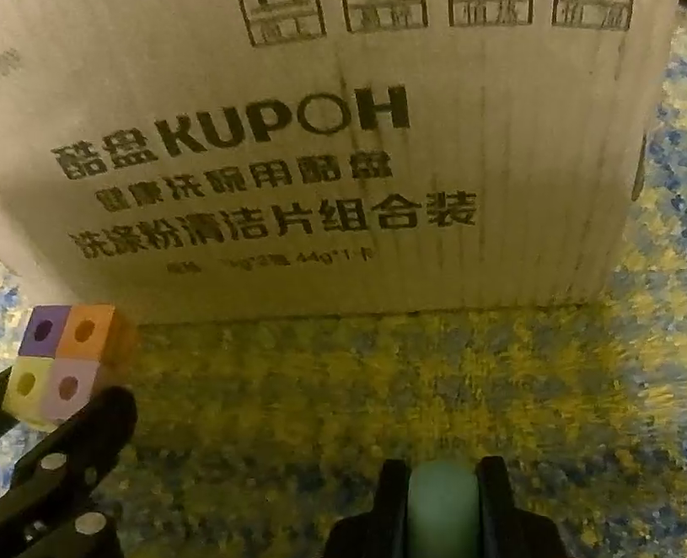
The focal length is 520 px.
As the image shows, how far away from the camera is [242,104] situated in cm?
12.0

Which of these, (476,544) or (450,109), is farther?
(450,109)

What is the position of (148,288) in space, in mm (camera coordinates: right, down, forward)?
(-73, 2, 184)

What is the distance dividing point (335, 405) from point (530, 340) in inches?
2.75

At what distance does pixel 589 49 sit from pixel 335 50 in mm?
55

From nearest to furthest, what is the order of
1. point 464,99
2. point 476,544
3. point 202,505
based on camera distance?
point 476,544 → point 464,99 → point 202,505

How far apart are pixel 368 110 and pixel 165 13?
0.05 m

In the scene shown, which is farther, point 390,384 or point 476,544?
point 390,384

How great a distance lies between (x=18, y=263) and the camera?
0.18 m

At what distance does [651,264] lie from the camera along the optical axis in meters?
0.18

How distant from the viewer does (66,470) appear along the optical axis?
10.3cm

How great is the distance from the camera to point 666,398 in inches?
5.58

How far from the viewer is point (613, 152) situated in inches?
4.55

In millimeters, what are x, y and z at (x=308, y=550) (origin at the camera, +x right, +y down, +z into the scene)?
(-13, 79, 139)

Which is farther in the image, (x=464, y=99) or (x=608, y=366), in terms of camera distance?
(x=608, y=366)

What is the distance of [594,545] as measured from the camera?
119 millimetres

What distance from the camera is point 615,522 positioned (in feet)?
0.40

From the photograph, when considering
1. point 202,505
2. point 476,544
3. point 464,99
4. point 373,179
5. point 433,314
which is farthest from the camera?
point 433,314

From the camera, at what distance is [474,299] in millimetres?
173

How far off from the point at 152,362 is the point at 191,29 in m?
0.14

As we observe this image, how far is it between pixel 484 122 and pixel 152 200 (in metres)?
0.10

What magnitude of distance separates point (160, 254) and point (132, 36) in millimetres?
79

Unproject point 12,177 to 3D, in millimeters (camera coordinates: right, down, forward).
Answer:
(-109, -35, 142)
